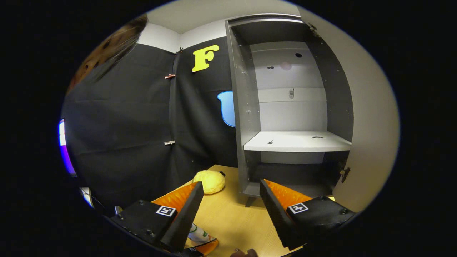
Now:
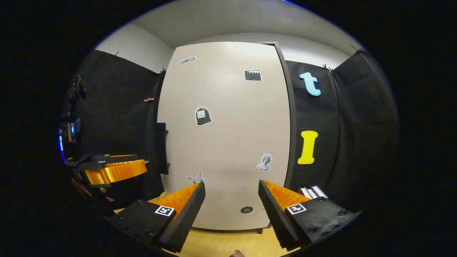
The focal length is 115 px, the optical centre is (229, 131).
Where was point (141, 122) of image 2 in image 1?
[164, 100]
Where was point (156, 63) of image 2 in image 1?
[170, 45]
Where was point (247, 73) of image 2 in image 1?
moved
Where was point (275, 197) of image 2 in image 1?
on the gripper
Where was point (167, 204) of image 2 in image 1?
on the gripper
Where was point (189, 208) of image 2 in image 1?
on the gripper
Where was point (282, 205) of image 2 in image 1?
on the gripper
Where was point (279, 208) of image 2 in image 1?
on the gripper
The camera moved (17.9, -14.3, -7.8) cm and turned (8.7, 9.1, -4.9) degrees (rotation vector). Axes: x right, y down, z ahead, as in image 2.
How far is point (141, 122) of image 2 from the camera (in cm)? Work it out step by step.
Match in image 1: (164, 100)
Lens distortion: too large to triangulate
Depth by eye ≈ 87.8 cm
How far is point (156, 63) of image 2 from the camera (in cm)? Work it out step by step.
Match in image 1: (170, 45)
Lens distortion: too large to triangulate
Depth by eye ≈ 97.3 cm
